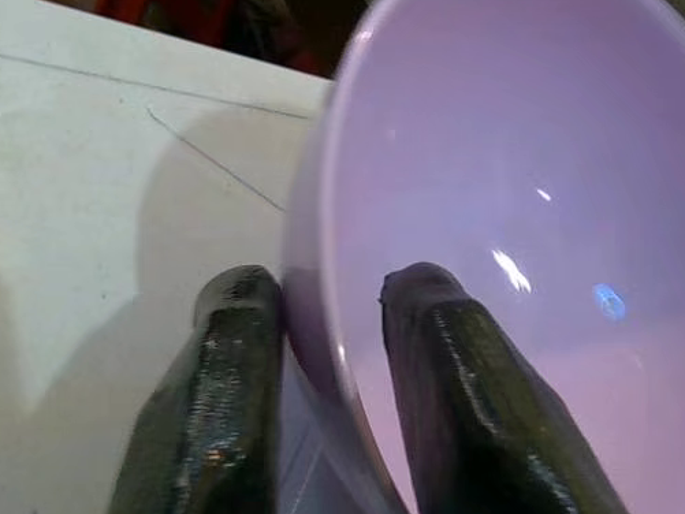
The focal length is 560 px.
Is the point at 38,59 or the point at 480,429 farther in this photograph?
the point at 38,59

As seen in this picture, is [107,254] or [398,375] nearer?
[398,375]

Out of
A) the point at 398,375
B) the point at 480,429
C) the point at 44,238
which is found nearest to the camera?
the point at 480,429

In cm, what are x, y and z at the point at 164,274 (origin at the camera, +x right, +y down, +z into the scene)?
(-4.2, 0.4, 12.8)

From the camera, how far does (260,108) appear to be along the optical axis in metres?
0.166

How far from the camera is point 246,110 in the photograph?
0.164m

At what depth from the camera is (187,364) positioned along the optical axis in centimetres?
6.6

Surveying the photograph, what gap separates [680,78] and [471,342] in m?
0.123

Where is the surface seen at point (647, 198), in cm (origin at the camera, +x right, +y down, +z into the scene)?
(8.9, -1.7, 16.9)

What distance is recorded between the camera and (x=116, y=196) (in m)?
0.135

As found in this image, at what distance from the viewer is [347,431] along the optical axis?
85 mm

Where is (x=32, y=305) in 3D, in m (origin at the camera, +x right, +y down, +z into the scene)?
(-0.065, 0.010, 0.111)

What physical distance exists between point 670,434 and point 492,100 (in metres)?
0.108

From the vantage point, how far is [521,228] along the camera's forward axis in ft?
0.554

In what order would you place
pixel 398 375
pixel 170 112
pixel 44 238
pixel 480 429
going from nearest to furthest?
1. pixel 480 429
2. pixel 398 375
3. pixel 44 238
4. pixel 170 112

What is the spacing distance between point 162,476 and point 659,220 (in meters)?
0.164

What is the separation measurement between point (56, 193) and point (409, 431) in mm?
99

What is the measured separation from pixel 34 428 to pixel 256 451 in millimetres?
63

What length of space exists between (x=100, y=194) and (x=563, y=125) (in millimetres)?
126

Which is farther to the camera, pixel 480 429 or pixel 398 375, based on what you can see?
pixel 398 375

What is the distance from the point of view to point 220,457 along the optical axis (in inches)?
2.26

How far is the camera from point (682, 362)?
16.9 cm

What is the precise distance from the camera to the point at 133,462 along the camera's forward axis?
58 mm
